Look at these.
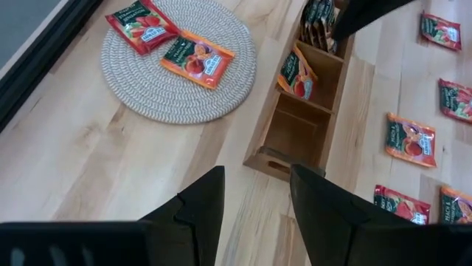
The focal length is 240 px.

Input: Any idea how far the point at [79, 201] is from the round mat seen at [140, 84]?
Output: 145mm.
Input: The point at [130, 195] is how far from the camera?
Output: 255mm.
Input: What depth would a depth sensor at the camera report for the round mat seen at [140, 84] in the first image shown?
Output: 291mm.
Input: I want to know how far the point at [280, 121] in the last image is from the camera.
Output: 305mm.
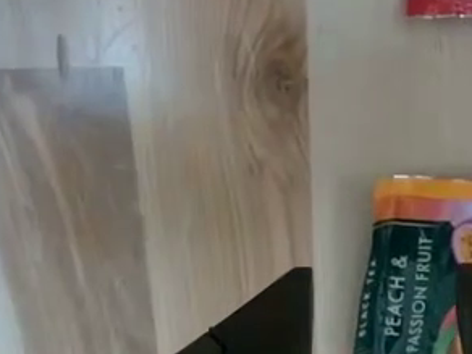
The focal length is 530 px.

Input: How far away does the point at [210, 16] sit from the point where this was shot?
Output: 127mm.
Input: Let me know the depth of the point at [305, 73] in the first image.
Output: 302mm.
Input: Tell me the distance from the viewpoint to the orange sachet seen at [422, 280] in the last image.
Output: 136mm.
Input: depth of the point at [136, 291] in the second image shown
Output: 143mm.
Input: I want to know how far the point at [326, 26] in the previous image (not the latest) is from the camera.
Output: 292mm.
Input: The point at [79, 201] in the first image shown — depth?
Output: 245mm.
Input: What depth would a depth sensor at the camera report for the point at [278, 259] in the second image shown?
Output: 139mm.
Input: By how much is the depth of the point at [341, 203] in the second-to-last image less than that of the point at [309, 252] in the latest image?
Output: 70mm.
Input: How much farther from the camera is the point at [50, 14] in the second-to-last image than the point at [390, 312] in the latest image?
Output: 158mm.
